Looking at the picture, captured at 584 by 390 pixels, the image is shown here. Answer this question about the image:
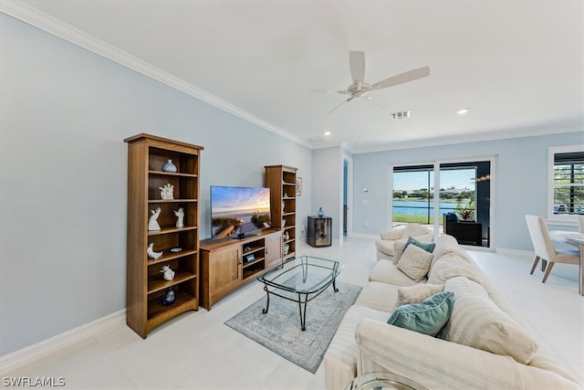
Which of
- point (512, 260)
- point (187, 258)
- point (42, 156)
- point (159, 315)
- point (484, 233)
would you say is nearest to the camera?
point (42, 156)

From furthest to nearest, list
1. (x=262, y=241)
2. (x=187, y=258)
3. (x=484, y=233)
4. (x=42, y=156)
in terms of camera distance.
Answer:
(x=484, y=233)
(x=262, y=241)
(x=187, y=258)
(x=42, y=156)

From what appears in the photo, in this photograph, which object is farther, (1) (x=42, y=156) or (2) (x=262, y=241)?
(2) (x=262, y=241)

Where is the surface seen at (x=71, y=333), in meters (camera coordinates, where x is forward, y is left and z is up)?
(1.89, 1.95, -1.23)

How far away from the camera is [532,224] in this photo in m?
3.45

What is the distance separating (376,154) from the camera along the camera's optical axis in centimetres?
618

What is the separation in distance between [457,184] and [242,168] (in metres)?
5.32

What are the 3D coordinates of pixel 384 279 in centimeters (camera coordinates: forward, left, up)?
(236, -103, -93)

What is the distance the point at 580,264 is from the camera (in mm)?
2912

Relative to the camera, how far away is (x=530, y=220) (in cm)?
351

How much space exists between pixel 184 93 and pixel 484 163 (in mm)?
6483

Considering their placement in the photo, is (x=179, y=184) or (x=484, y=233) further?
(x=484, y=233)

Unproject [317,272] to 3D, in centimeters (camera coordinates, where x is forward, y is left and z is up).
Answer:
(287, -34, -105)

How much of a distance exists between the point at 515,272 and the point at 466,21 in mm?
4099

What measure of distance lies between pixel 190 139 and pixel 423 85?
3.12 m

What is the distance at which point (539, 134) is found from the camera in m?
4.48

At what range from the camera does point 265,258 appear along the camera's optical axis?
3.42 metres

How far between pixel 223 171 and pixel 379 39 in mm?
2576

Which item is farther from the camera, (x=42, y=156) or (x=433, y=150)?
(x=433, y=150)

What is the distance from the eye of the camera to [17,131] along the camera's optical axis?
1.65m

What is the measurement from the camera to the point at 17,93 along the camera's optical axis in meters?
1.66

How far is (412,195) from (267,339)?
5.48 meters

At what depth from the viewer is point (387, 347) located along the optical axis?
3.41 ft
